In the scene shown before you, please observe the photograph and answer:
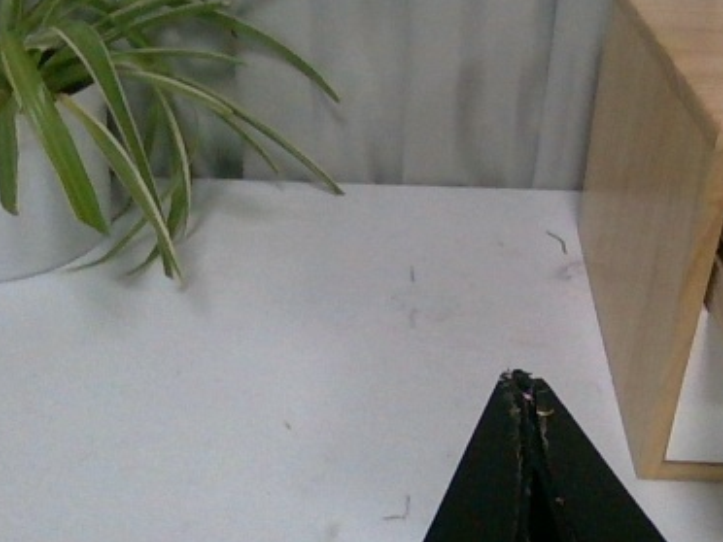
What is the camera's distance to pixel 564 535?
7.3 centimetres

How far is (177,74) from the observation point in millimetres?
644

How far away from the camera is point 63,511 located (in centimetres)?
42.3

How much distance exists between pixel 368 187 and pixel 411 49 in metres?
0.137

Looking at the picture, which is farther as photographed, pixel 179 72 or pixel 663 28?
pixel 179 72

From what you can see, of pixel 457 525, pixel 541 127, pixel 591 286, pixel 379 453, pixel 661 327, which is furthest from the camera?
pixel 541 127

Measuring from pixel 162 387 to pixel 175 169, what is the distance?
19.5cm

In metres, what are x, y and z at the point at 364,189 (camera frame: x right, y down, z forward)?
(0.004, -0.074, 0.701)

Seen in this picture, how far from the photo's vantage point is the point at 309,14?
2.016 feet

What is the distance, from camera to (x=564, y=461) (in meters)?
0.080

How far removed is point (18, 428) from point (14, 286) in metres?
0.148

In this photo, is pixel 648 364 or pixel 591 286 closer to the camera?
pixel 648 364

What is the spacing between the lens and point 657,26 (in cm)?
41.6

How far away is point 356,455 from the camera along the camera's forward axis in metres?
0.446

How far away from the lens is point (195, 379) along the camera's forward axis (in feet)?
1.648

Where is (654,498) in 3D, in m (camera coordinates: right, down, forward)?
(0.157, 0.122, 0.409)

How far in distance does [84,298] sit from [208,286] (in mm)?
86

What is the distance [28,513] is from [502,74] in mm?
453

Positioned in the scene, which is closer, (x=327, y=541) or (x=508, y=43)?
(x=327, y=541)

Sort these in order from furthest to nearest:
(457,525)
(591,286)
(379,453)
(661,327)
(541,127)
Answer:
(541,127), (591,286), (379,453), (661,327), (457,525)

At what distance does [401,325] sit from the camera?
0.543m

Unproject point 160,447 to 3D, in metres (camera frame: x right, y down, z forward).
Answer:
(-0.112, 0.099, 0.459)
